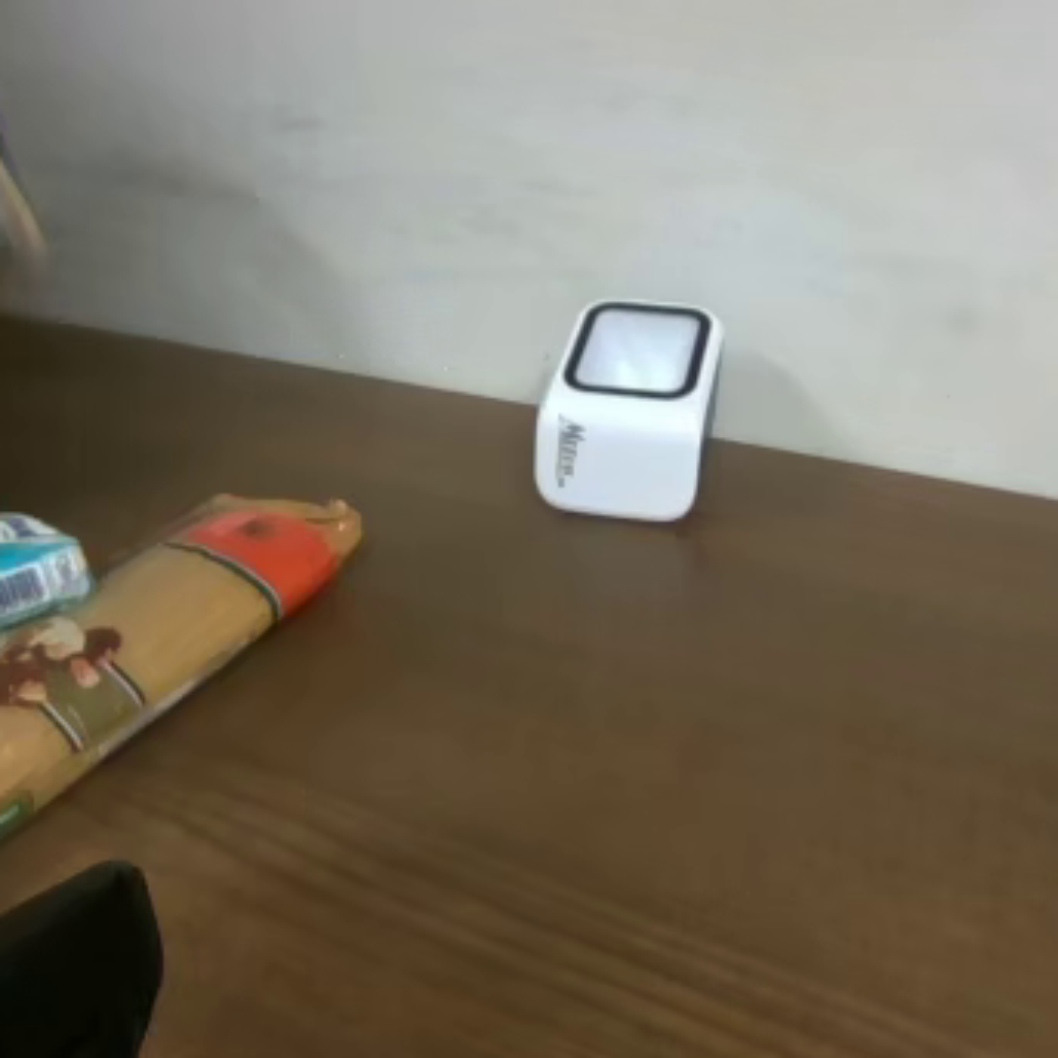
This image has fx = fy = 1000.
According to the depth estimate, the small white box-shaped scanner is 21 in from the camera.
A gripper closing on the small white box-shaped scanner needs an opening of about 4 in.
